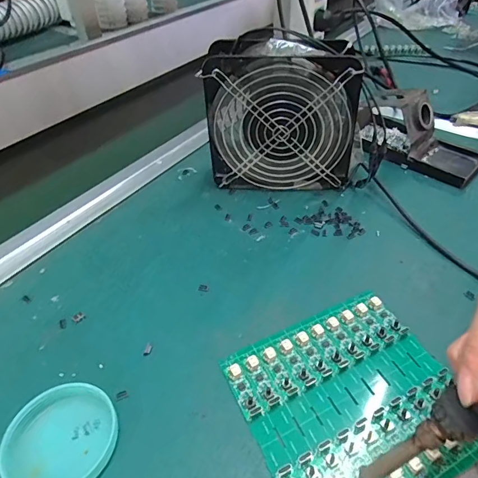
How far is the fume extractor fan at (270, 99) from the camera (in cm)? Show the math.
Edges: (197, 75), (363, 75)
True size: about 17.6 cm
Size in pixels = 363 - 197 = 166 px
Focal length: about 410 px
Depth = focal length * true size / size in pixels = 410 * 17.6 / 166 = 43.5 cm
